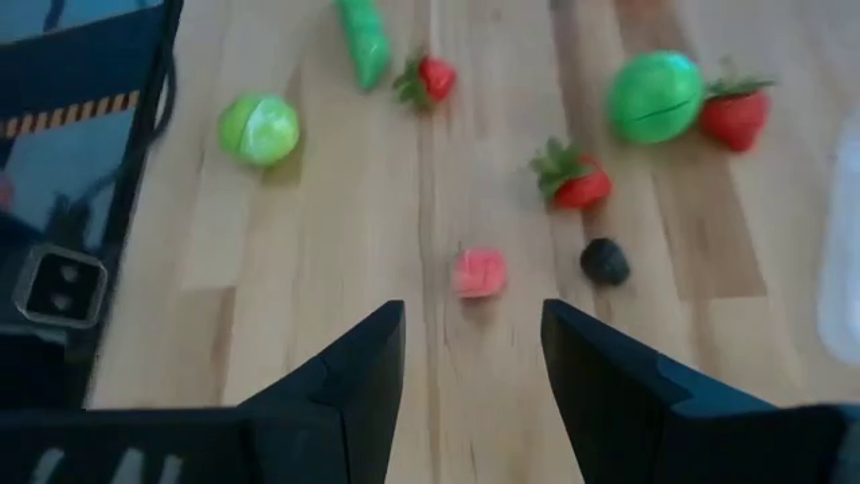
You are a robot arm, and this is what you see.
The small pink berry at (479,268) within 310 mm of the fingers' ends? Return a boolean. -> true
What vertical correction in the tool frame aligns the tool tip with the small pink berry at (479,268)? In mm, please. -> down by 41 mm
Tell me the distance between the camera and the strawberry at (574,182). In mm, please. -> 243 mm
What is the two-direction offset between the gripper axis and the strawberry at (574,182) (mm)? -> right by 65 mm and up by 3 mm
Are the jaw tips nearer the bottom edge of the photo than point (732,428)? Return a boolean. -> false
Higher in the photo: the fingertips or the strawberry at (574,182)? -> the strawberry at (574,182)
